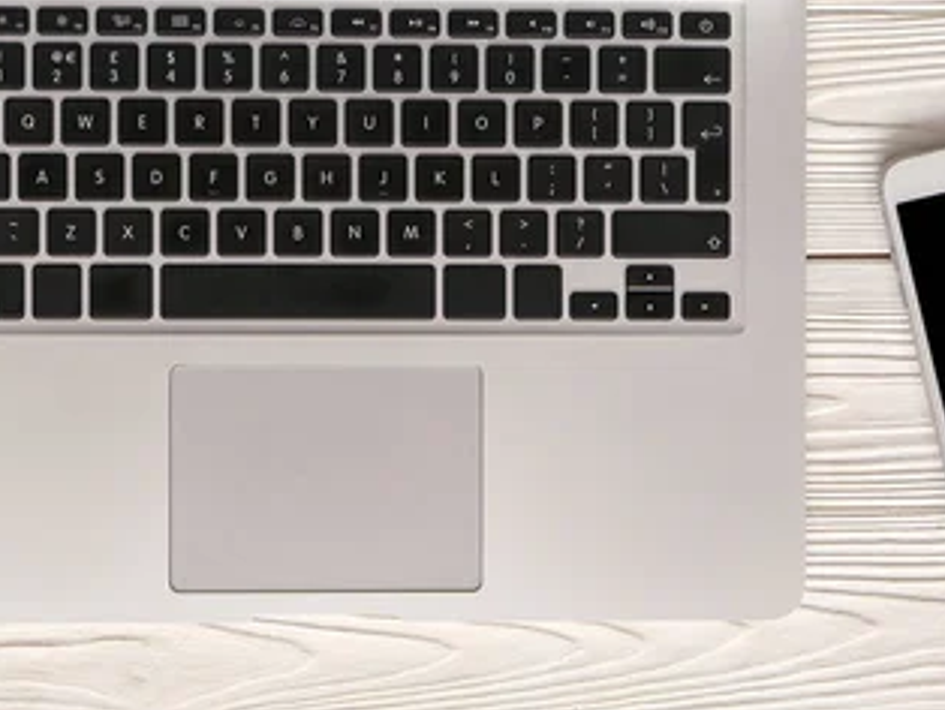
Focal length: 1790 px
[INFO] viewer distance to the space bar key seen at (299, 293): 59 cm
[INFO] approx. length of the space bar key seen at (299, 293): 9 cm
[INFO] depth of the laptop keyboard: 59 cm
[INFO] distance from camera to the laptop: 59 cm
